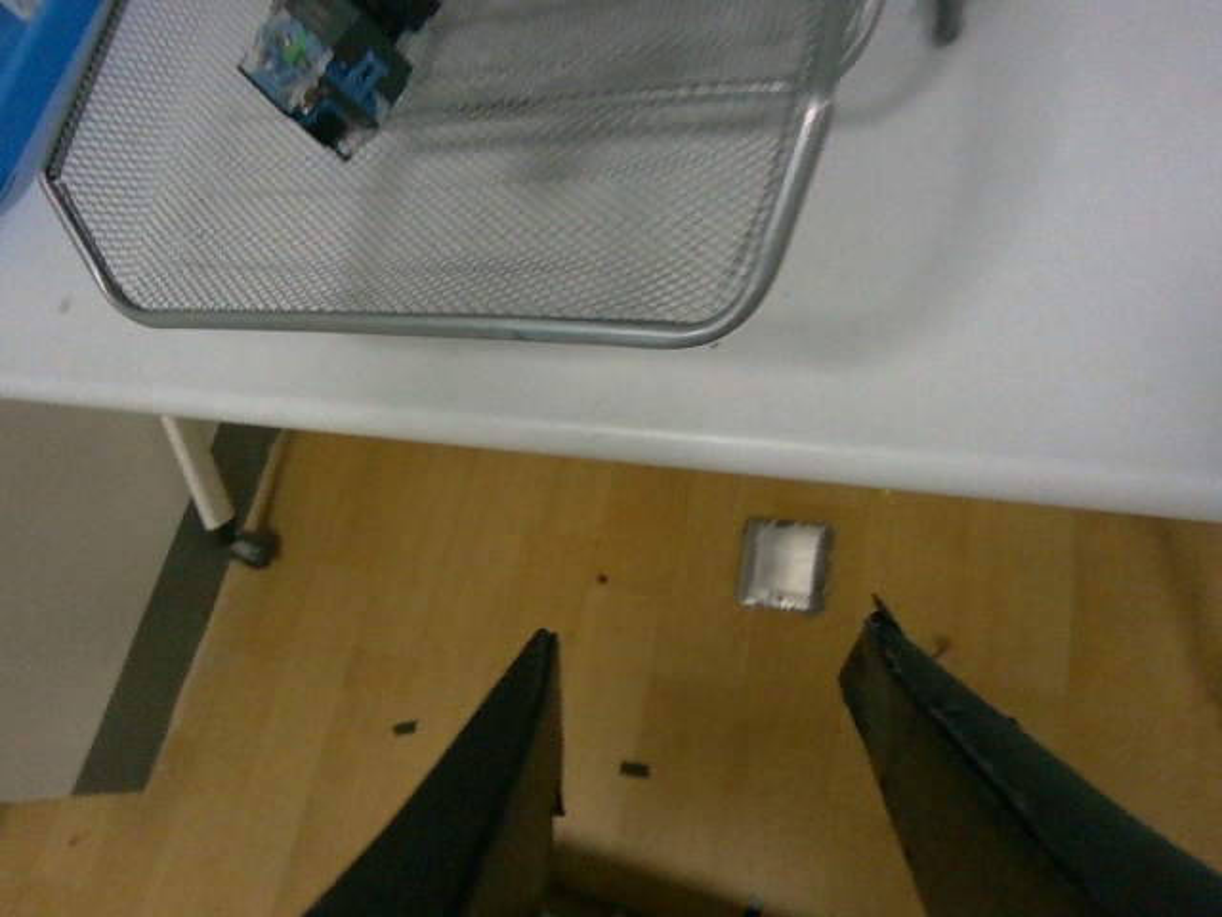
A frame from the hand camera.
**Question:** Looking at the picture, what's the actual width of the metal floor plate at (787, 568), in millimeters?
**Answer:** 105

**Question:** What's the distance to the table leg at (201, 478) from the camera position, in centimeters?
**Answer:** 116.9

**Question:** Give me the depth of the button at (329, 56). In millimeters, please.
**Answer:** 231

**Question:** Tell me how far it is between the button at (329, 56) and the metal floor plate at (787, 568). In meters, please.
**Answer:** 0.818

